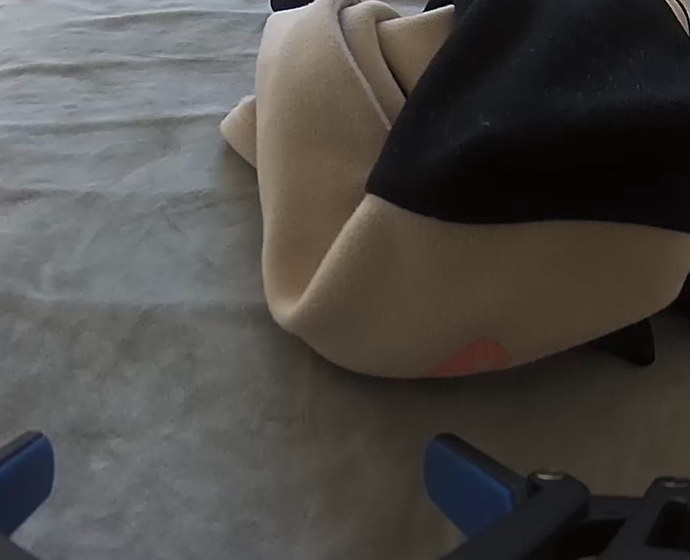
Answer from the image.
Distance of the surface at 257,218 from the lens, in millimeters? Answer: Around 231 millimeters
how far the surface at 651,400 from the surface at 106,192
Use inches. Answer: Around 9.4 inches
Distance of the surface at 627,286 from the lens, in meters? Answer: Around 0.163 meters
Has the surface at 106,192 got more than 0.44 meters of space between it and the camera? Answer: No
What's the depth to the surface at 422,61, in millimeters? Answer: Around 185 millimeters
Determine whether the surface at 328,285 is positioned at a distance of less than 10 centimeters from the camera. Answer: No
